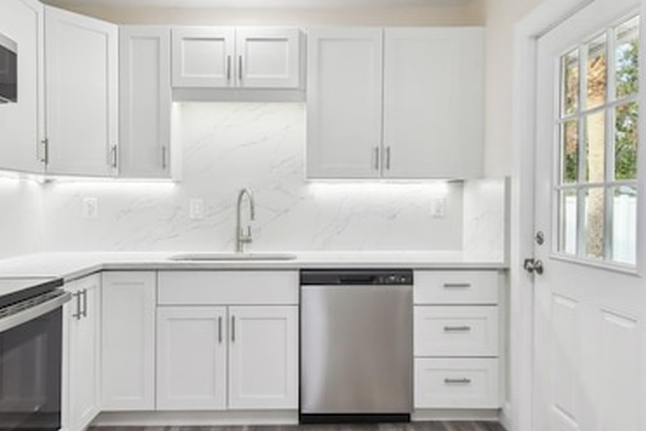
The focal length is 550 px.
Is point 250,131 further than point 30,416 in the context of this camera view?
Yes

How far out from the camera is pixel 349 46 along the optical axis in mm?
3208

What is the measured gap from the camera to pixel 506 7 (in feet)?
9.49

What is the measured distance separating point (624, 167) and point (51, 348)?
219 centimetres

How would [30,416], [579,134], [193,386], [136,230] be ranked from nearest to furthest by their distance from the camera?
[30,416], [579,134], [193,386], [136,230]

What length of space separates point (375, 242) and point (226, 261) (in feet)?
3.38

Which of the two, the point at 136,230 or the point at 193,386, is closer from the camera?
the point at 193,386

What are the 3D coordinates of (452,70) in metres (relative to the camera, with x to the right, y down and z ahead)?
(0.76, -0.86, 3.24)

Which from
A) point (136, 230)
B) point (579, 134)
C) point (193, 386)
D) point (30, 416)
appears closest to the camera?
point (30, 416)

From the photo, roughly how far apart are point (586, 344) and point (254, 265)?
5.15ft

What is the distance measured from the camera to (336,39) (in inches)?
126

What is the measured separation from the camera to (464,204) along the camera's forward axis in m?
3.52

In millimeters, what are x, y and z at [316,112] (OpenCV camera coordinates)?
(-40, -610, 3208)

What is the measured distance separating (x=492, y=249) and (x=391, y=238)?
678 mm

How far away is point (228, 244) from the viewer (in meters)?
3.49

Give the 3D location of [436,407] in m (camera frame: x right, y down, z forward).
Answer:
(0.60, 1.02, 2.97)

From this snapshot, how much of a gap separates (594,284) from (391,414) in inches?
51.9

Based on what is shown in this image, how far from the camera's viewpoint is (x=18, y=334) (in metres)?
1.77

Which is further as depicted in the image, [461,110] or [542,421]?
[461,110]

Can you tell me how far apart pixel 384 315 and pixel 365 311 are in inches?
4.0

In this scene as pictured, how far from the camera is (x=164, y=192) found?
3452 mm

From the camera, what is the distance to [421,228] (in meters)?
3.56

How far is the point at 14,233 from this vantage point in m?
3.00
